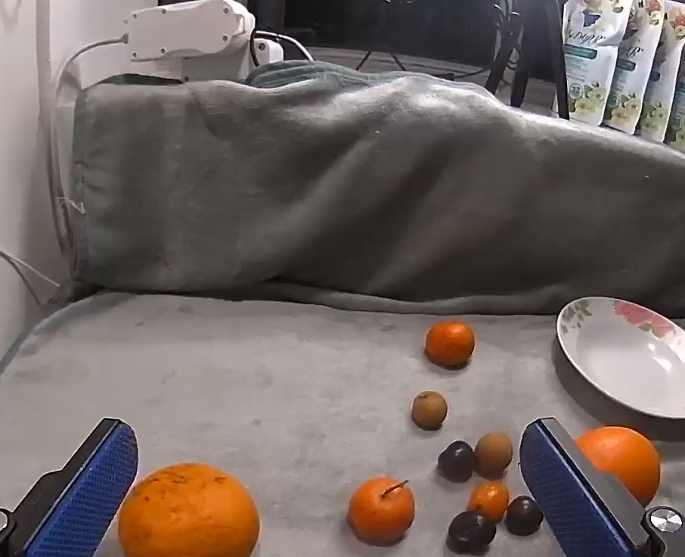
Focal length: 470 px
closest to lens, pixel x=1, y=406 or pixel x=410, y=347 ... Pixel x=1, y=406
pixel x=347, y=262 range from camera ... 17.3 in
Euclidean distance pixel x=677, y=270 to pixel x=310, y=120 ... 17.5 in
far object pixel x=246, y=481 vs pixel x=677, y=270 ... Pixel x=677, y=270
